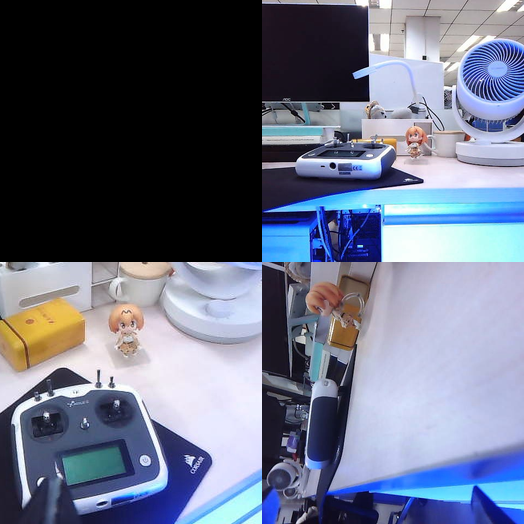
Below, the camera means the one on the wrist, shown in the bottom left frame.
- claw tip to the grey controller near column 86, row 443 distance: 0.35 m
